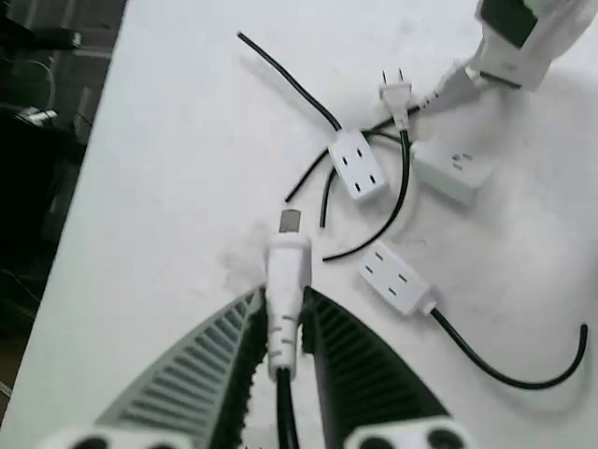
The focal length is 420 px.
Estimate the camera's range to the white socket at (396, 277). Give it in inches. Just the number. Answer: 11.9
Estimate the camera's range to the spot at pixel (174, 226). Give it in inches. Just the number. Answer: 15.6
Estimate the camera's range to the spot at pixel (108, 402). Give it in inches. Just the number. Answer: 15.6
